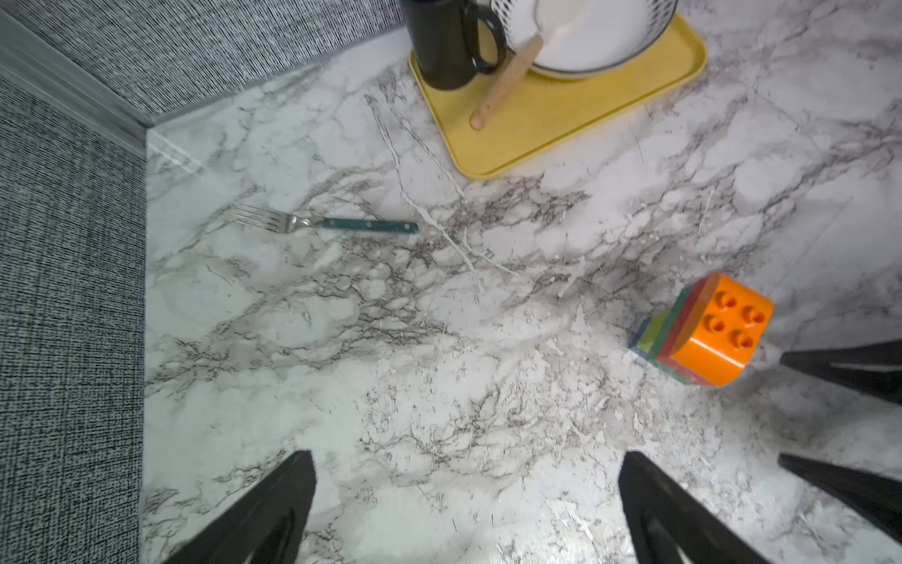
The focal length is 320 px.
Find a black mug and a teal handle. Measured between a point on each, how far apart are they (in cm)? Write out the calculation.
Black mug: at (443, 22), depth ≈ 31.7 cm
Teal handle: at (330, 222), depth ≈ 36.1 cm
Offset in the image plane ≈ 22.3 cm
Depth offset = 36.1 − 31.7 = 4.4 cm
Distance = √(offset in the image plane² + depth offset²) = √(22.3² + 4.4²) = 22.7 cm
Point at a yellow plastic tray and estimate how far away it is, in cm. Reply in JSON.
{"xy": [552, 108], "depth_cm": 36.3}
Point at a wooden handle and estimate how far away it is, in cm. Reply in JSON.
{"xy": [512, 75], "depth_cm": 31.8}
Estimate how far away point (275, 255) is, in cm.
37.1
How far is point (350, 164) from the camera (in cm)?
38.8
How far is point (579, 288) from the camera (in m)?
0.314
